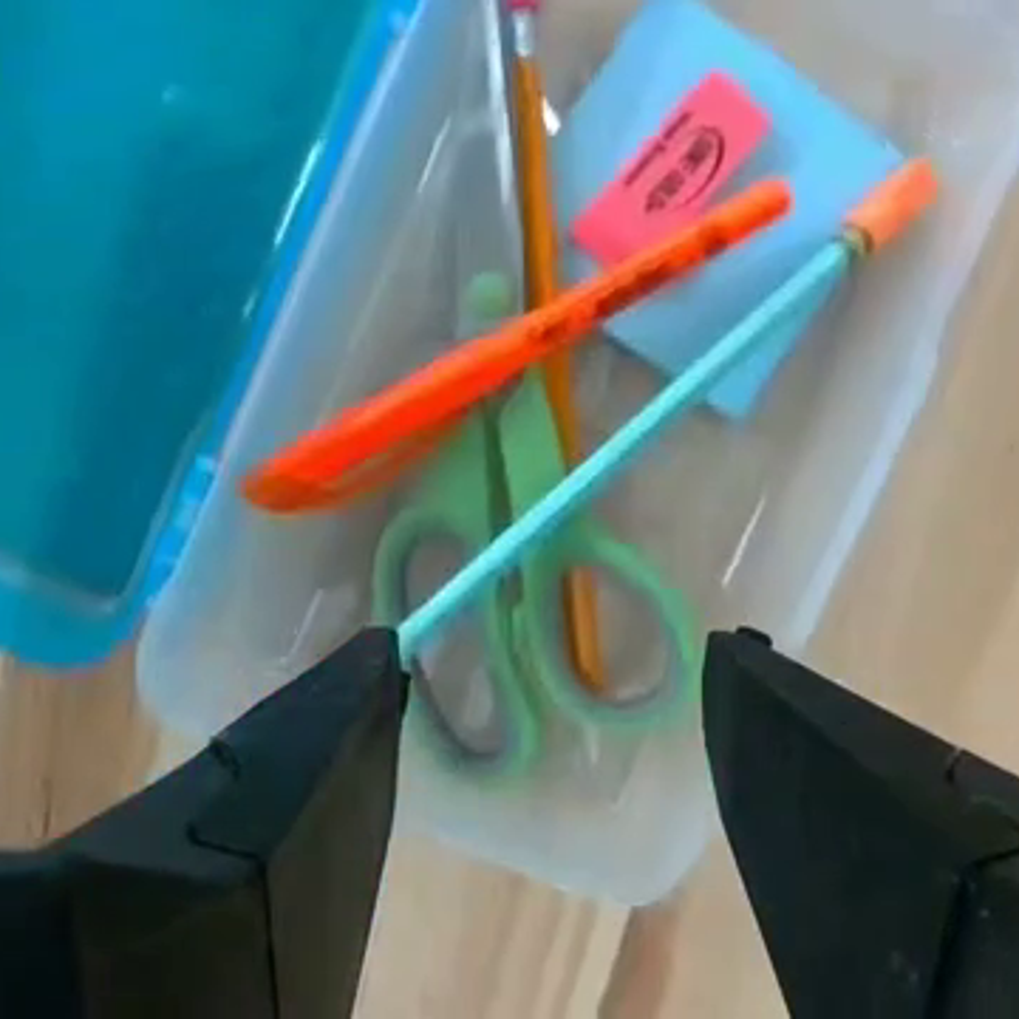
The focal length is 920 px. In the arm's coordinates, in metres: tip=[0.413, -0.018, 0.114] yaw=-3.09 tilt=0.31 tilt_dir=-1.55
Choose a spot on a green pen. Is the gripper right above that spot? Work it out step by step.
Green pen: at (663, 411)
Spot straight below the gripper: (526, 580)
Error right in the image ≈ 0.031 m
Error up in the image ≈ 0.039 m
Image right, in the arm's axes = (cos(yaw), sin(yaw)) = (cos(-3.09), sin(-3.09)) = (-0.999, -0.052)
Image up, in the arm's axes = (-sin(yaw), cos(yaw)) = (0.052, -0.999)
Move = error right × image right + error up × image up = 0.031 × (-0.999, -0.052) + 0.039 × (0.052, -0.999) = (-0.029, -0.041) m
New position = tip + move = (0.413, -0.018) + (-0.029, -0.041) = (0.384, -0.059) m
Length of the move = √((-0.029)² + (-0.041)²) = 0.050 m
Lined up (within 0.02 m)? 0.050 ≥ 0.02, so no
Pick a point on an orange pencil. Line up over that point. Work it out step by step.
Orange pencil: at (536, 256)
Spot straight below the gripper: (526, 580)
Error right in the image ≈ 0.003 m
Error up in the image ≈ 0.076 m
Image right, in the arm's axes = (cos(yaw), sin(yaw)) = (cos(-3.09), sin(-3.09)) = (-0.999, -0.052)
Image up, in the arm's axes = (-sin(yaw), cos(yaw)) = (0.052, -0.999)
Move = error right × image right + error up × image up = 0.003 × (-0.999, -0.052) + 0.076 × (0.052, -0.999) = (0.001, -0.076) m
New position = tip + move = (0.413, -0.018) + (0.001, -0.076) = (0.414, -0.094) m
Length of the move = √(0.001² + (-0.076)²) = 0.076 m
Lined up already (within 0.02 m)? 0.076 ≥ 0.02, so no
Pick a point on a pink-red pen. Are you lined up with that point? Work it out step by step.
Pink-red pen: at (508, 358)
Spot straight below the gripper: (526, 580)
Error right in the image ≈ -0.004 m
Error up in the image ≈ 0.050 m
Image right, in the arm's axes = (cos(yaw), sin(yaw)) = (cos(-3.09), sin(-3.09)) = (-0.999, -0.052)
Image up, in the arm's axes = (-sin(yaw), cos(yaw)) = (0.052, -0.999)
Move = error right × image right + error up × image up = -0.004 × (-0.999, -0.052) + 0.050 × (0.052, -0.999) = (0.007, -0.050) m
New position = tip + move = (0.413, -0.018) + (0.007, -0.050) = (0.420, -0.068) m
Length of the move = √(0.007² + (-0.050)²) = 0.050 m
Lined up (within 0.02 m)? 0.050 ≥ 0.02, so no
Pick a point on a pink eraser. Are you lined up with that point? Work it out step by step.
Pink eraser: at (672, 157)
Spot straight below the gripper: (526, 580)
Error right in the image ≈ 0.034 m
Error up in the image ≈ 0.098 m
Image right, in the arm's axes = (cos(yaw), sin(yaw)) = (cos(-3.09), sin(-3.09)) = (-0.999, -0.052)
Image up, in the arm's axes = (-sin(yaw), cos(yaw)) = (0.052, -0.999)
Move = error right × image right + error up × image up = 0.034 × (-0.999, -0.052) + 0.098 × (0.052, -0.999) = (-0.029, -0.100) m
New position = tip + move = (0.413, -0.018) + (-0.029, -0.100) = (0.384, -0.118) m
Length of the move = √((-0.029)² + (-0.100)²) = 0.104 m
Lined up (within 0.02 m)? 0.104 ≥ 0.02, so no
